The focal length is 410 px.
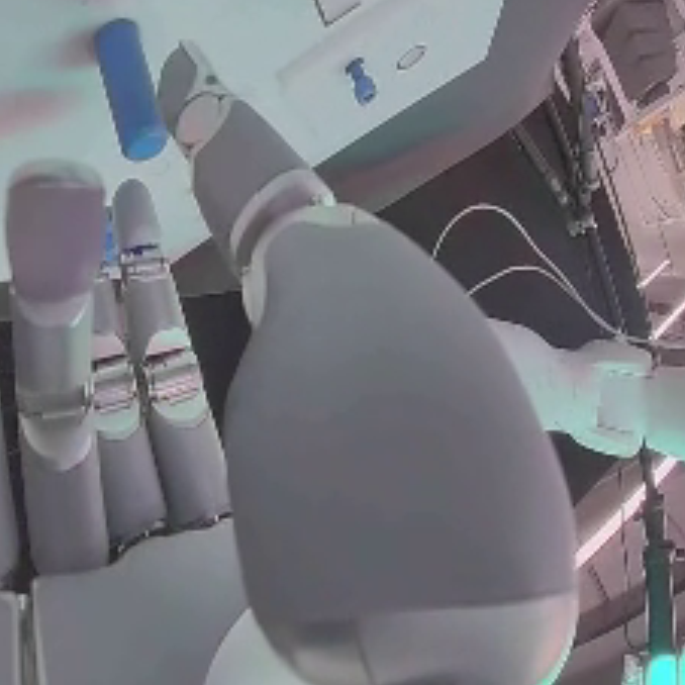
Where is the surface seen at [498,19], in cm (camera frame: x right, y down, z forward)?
(13.1, -19.2, 27.3)

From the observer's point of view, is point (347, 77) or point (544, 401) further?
point (544, 401)

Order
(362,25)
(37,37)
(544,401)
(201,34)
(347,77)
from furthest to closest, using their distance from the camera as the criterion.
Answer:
(544,401) → (347,77) → (362,25) → (201,34) → (37,37)

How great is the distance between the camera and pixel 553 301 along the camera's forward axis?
78.1 centimetres

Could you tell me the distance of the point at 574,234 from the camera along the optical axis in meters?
0.749

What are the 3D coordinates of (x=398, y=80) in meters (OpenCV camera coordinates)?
(0.046, -0.150, 0.277)

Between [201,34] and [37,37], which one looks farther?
[201,34]

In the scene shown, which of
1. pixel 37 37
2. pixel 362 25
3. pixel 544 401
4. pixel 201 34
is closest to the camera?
pixel 37 37

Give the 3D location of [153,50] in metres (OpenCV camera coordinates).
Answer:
(-0.072, -0.094, 0.134)

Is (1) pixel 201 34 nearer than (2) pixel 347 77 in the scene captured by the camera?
Yes

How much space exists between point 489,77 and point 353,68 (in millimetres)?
247

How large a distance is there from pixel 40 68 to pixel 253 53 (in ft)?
0.325

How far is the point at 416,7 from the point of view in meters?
0.202

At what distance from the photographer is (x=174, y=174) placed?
0.776ft

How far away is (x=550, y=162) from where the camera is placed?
0.754m

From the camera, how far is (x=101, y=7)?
0.331 feet

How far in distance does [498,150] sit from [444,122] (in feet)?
1.223

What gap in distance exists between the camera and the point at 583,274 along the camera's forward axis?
754 mm

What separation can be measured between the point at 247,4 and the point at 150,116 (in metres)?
0.072

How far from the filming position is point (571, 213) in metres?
0.748

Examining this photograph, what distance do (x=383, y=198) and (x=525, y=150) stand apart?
323 millimetres

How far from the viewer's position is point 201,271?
1.634ft

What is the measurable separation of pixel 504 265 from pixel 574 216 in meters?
0.164
